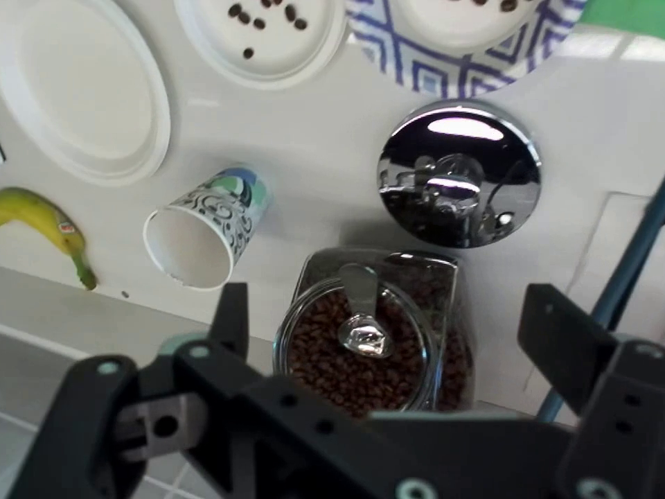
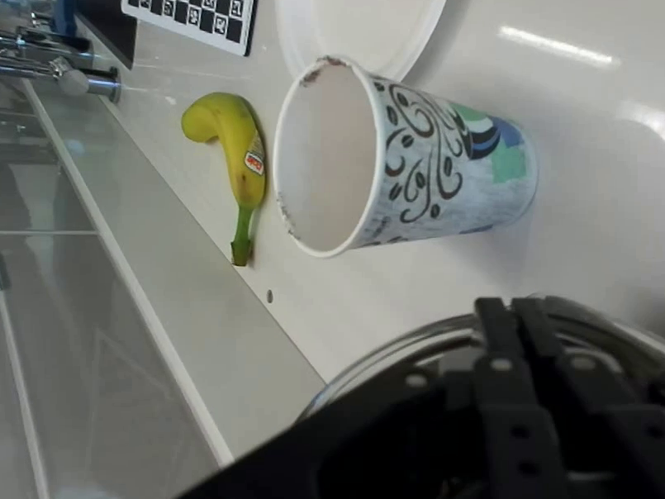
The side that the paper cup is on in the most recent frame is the right.
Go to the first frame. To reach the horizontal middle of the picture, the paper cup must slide right.
